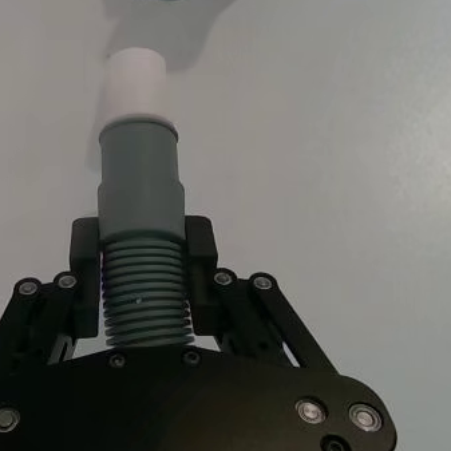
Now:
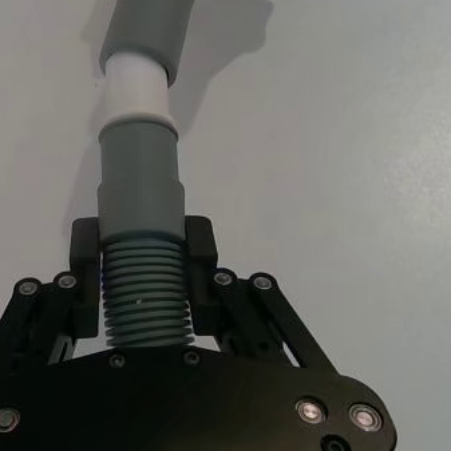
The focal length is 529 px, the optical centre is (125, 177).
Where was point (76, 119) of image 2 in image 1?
[90, 92]
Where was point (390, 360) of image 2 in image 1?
[408, 323]
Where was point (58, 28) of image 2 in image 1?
[68, 1]
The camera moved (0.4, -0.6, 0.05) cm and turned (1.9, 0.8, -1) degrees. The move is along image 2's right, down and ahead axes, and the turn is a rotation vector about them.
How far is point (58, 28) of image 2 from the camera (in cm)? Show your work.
Match in image 1: (68, 1)
Lens distortion: small
With the camera's turn undone = (68, 1) rotated by (-1.9, -0.8, 1) degrees = (64, 19)
Disparity in y = 19 - 28 = -9 px, too small to triangulate
Depth ≈ 32.7 cm
